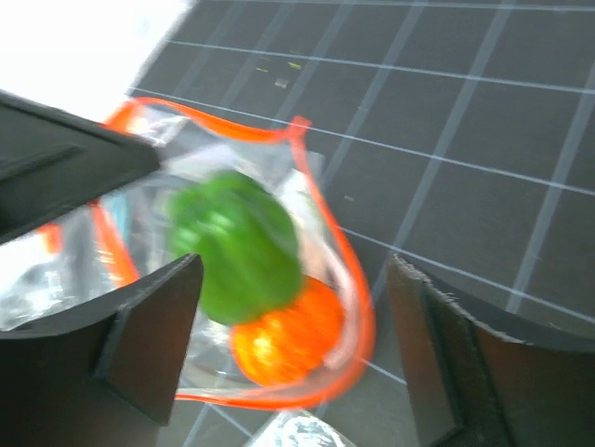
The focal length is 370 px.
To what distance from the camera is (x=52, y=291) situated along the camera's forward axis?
0.444 metres

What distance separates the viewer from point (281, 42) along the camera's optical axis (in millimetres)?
535

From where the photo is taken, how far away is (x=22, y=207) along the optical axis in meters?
0.142

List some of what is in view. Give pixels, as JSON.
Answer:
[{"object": "pepper", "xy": [236, 247]}]

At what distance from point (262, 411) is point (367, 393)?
0.328 ft

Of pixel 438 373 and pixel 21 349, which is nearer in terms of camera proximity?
pixel 21 349

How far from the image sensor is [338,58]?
481mm

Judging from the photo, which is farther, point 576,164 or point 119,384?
point 576,164

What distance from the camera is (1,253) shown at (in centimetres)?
45.6

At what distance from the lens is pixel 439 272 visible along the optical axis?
33.1 centimetres

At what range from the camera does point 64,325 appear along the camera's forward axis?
0.247 ft

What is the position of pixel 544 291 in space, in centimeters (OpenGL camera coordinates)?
(20.2, -5.6, -29.6)

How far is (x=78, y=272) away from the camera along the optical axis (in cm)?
45.3

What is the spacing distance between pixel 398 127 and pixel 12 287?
1.635 ft

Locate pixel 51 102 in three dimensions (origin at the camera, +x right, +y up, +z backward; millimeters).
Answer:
(-403, 196, -587)

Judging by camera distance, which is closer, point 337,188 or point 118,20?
point 337,188

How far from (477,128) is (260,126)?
0.260m

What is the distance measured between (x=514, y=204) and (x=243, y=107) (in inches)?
14.06
